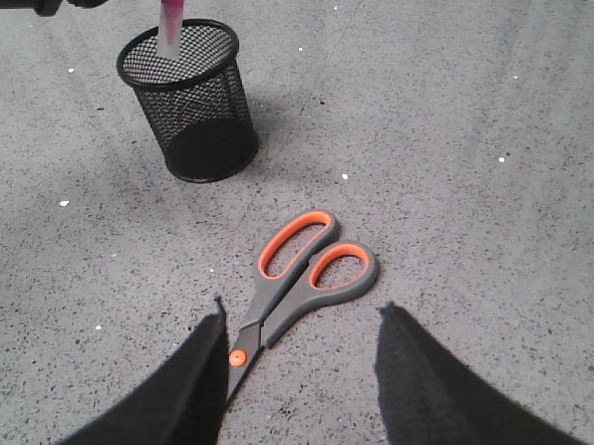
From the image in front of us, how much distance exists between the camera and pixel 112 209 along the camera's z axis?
395 mm

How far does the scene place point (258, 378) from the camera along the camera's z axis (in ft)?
0.946

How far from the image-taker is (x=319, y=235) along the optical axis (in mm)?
337

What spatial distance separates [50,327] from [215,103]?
192 mm

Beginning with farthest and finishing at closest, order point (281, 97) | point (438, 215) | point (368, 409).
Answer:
point (281, 97) > point (438, 215) > point (368, 409)

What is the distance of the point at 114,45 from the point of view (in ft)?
1.885

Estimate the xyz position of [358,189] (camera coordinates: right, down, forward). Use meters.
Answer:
(0.047, -0.025, 0.375)

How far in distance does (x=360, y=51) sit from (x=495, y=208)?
0.241 metres

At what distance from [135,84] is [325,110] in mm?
173

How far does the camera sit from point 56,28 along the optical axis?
0.621 m

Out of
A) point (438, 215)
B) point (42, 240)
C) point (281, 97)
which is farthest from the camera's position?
point (281, 97)

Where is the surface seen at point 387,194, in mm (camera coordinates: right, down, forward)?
(68, -21, 368)

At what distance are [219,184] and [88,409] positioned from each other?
0.186 metres

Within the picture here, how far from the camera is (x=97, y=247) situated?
14.60 inches

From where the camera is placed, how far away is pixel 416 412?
8.4 cm

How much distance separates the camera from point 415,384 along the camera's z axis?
0.085 m

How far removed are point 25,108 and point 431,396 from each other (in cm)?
54.6

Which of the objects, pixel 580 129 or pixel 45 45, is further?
pixel 45 45

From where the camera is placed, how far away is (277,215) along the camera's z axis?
36.9 cm

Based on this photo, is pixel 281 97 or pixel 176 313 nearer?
pixel 176 313

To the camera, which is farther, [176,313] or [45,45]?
[45,45]

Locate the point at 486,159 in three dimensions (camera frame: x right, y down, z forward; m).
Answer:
(0.147, -0.049, 0.377)

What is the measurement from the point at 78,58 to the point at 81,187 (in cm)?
22.6
